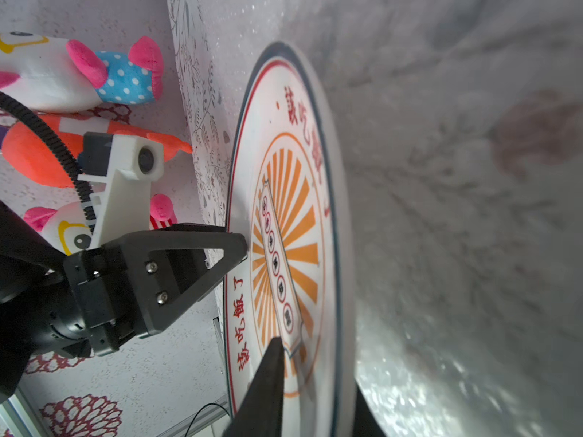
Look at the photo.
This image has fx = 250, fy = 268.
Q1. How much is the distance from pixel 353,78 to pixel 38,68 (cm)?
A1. 39.4 cm

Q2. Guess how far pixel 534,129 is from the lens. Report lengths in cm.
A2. 4.7 cm

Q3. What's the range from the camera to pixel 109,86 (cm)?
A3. 34.8 cm

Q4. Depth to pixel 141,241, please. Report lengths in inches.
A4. 6.0 in

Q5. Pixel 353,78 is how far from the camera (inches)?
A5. 3.4 in

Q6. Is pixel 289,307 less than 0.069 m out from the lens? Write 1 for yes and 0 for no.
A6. 0

